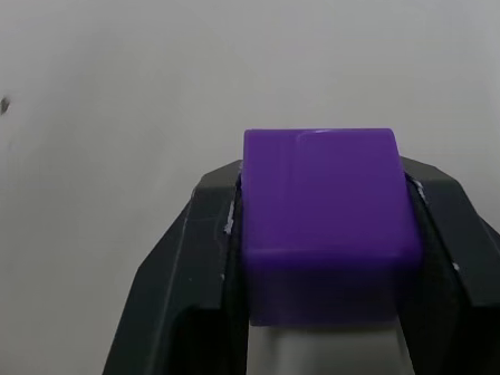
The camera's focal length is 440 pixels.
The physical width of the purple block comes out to 1.1 inches.
